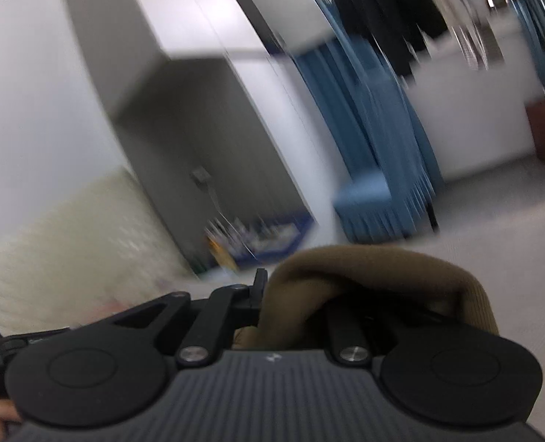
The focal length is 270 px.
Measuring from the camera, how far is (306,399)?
4.9cm

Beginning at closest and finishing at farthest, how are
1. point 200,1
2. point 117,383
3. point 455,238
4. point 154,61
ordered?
point 117,383, point 455,238, point 154,61, point 200,1

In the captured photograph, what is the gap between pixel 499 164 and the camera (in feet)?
4.60

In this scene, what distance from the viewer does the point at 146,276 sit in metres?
1.01

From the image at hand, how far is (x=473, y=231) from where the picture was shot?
0.40m

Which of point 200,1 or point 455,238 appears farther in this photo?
point 200,1

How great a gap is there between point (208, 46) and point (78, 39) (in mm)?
771

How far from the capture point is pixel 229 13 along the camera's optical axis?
1.20m

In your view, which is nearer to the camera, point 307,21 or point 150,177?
point 150,177

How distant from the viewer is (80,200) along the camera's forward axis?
87.9cm

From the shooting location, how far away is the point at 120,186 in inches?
40.40

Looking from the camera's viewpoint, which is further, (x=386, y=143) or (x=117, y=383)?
(x=386, y=143)

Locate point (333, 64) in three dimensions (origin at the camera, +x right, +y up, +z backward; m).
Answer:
(0.407, 1.046, -1.592)

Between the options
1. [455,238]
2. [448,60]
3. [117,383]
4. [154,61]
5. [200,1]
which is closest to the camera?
[117,383]

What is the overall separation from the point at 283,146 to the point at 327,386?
126.4cm

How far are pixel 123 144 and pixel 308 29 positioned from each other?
1361mm

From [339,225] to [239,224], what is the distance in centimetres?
54.5

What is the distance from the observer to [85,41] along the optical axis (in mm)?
908

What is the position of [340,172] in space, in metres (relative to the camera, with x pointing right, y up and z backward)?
(0.438, 0.315, -1.723)

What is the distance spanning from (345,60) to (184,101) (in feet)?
3.44

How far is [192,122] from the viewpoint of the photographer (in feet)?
4.28

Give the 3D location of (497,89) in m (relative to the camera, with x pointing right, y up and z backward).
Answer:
(1.488, 0.856, -1.193)

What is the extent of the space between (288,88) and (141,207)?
1.06m
